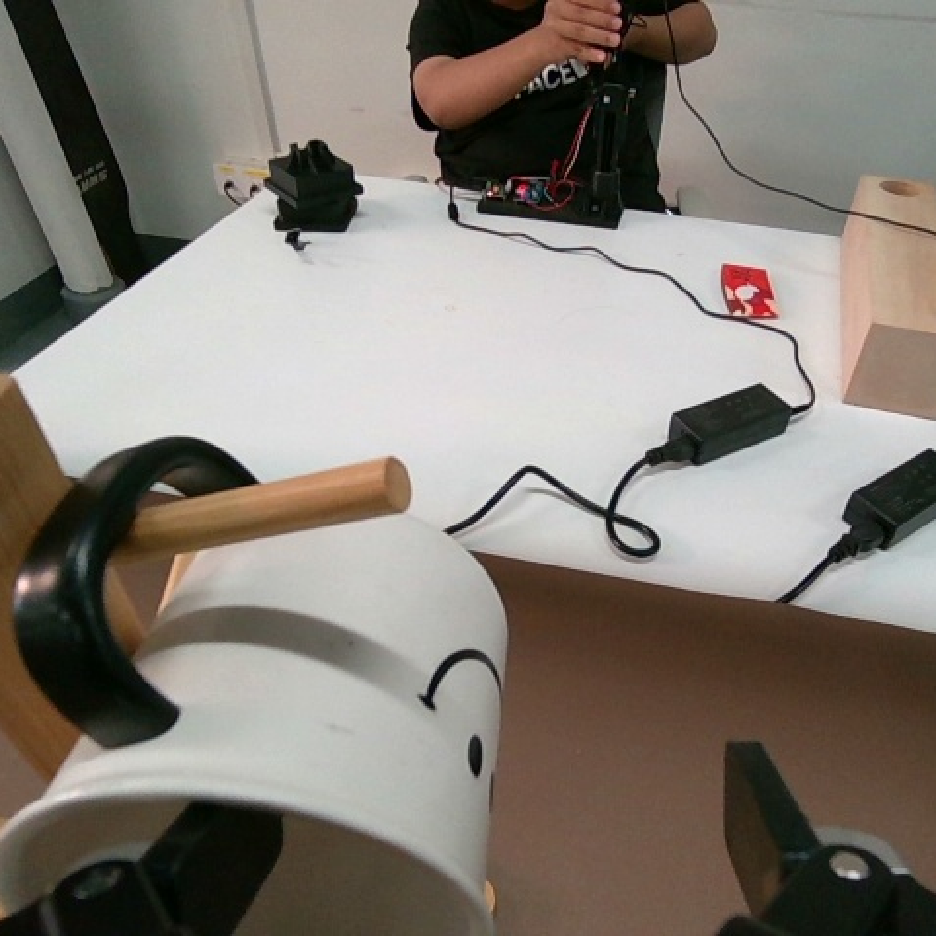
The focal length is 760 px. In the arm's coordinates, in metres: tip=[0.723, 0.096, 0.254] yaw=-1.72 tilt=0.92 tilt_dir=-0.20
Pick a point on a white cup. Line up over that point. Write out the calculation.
White cup: at (328, 662)
Going straight down, the gripper lands at: (506, 768)
Offset right in the image ~ -0.035 m
Offset up in the image ~ 0.005 m
Image right, in the arm's axes = (cos(yaw), sin(yaw)) = (cos(-1.72), sin(-1.72)) = (-0.149, -0.989)
Image up, in the arm's axes = (-sin(yaw), cos(yaw)) = (0.989, -0.149)
Move = offset right * image right + offset up * image up = -0.035 * (-0.149, -0.989) + 0.005 * (0.989, -0.149) = (0.010, 0.034) m
Target = tip + move = (0.723, 0.096) + (0.010, 0.034) = (0.733, 0.130) m
Length of the move = sqrt(0.010**2 + 0.034**2) = 0.035 m
Already lined up (within 0.02 m)? 0.035 >= 0.02, so no
